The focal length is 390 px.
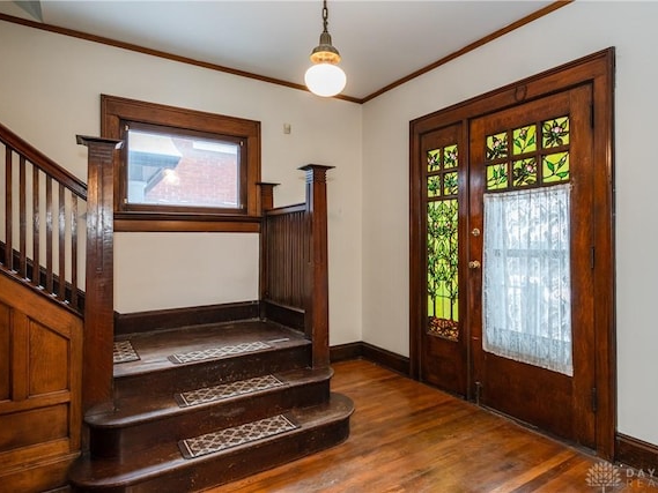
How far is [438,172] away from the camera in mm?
3343

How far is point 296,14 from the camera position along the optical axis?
270 cm

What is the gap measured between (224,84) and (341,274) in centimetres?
216

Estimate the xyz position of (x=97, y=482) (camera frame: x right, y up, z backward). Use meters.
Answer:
(-1.09, -1.12, -1.90)

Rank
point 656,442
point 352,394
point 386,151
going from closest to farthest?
1. point 656,442
2. point 352,394
3. point 386,151

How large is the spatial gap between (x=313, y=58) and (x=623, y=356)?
2.43 metres

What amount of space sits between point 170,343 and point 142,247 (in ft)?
2.79

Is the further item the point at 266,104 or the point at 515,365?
the point at 266,104

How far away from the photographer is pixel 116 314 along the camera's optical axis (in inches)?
125

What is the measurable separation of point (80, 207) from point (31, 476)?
1840mm

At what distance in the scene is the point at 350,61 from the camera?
3.39m

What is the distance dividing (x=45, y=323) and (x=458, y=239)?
2776 mm

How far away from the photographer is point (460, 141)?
10.3ft

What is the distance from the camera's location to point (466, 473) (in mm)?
2137

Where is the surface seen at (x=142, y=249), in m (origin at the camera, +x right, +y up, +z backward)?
(-1.53, -0.03, -3.29)

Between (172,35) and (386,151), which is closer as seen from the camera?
(172,35)

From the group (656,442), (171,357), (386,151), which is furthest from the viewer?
(386,151)

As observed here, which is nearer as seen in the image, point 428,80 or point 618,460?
point 618,460

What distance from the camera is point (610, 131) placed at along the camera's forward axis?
7.25ft

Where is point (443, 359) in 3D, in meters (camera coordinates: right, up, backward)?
(0.98, -0.96, -3.30)

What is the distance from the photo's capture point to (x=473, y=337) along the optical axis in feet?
9.96

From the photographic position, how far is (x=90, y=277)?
7.26ft

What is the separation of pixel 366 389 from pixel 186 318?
5.49ft
